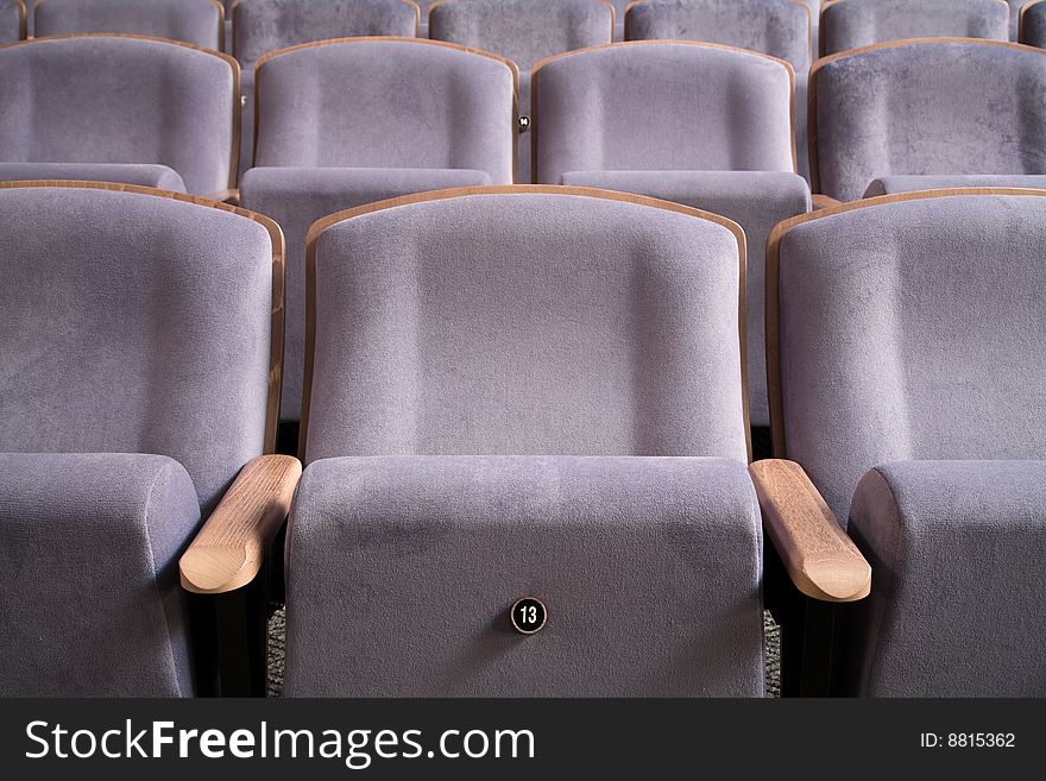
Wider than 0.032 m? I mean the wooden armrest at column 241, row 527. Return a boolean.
true
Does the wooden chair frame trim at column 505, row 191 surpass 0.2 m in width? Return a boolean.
true
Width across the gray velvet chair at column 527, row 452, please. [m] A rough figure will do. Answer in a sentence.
For the gray velvet chair at column 527, row 452, the width is 0.6 m.
